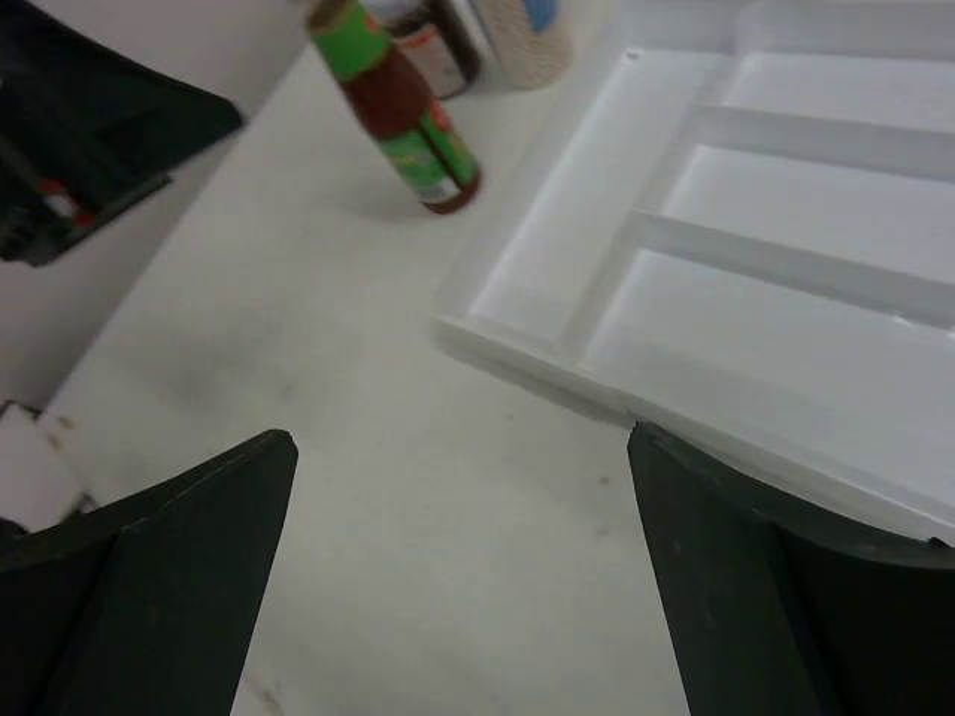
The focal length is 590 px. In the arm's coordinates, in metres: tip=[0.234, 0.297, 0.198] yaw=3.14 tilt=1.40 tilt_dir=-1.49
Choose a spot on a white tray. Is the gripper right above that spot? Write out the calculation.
White tray: pixel (718, 254)
Spot straight below the gripper: (622, 560)
Gap right in the image ≈ 0.078 m
Gap up in the image ≈ 0.155 m
Image right, in the arm's axes = (cos(yaw), sin(yaw)) = (cos(3.14), sin(3.14)) = (-1.000, 0.002)
Image up, in the arm's axes = (-sin(yaw), cos(yaw)) = (-0.002, -1.000)
Move = gap right × image right + gap up × image up = 0.078 × (-1.000, 0.002) + 0.155 × (-0.002, -1.000) = (-0.078, -0.155) m
Target = tip + move = (0.234, 0.297) + (-0.078, -0.155) = (0.156, 0.142) m
Length of the move = √((-0.078)² + (-0.155)²) = 0.174 m
Lined up (within 0.02 m)? 0.174 ≥ 0.02, so no
